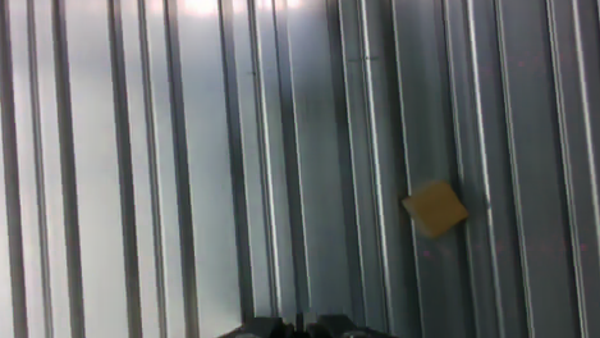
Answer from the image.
(1) depth of the surface at (372,99)
Report lengths in centimetres. Number only.
Solution: 41.2
(2) Could you tell me how far apart the surface at (294,298) and the surface at (539,272) really are? Report lengths in centimetres. Number only.
Solution: 17.3
(3) Estimate the distance that separates the surface at (372,99) and the surface at (44,12). Report lengths in centimetres. Number only.
Solution: 24.1
